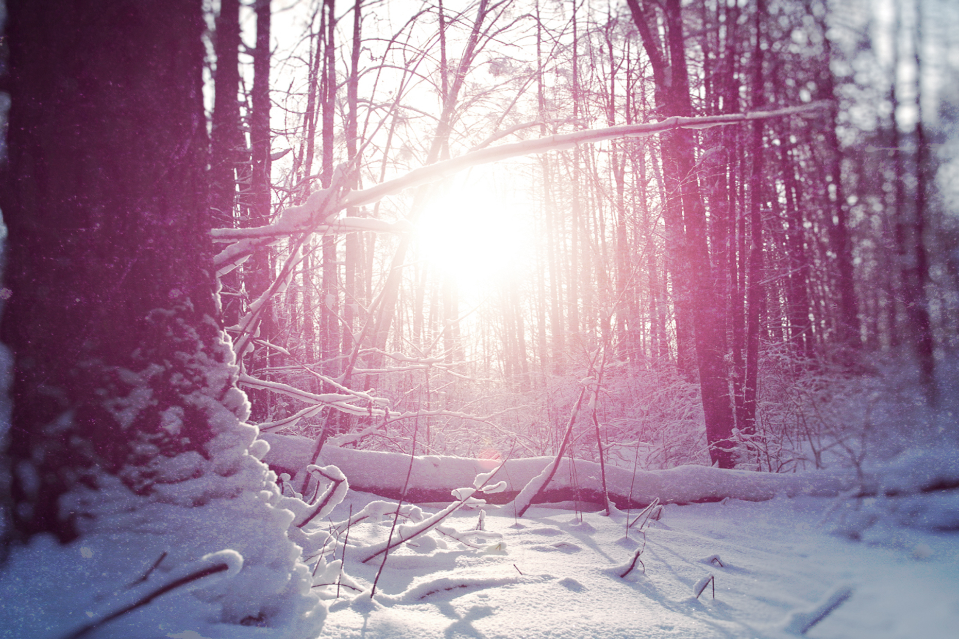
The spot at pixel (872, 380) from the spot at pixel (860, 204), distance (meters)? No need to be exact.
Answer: 0.9
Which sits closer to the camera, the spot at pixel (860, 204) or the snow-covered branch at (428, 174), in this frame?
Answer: snow-covered branch at (428, 174)
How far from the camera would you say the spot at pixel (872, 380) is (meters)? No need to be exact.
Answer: 3.1
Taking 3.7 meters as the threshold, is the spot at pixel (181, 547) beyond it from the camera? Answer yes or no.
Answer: no
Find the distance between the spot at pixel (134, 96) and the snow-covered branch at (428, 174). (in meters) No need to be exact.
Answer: 1.0
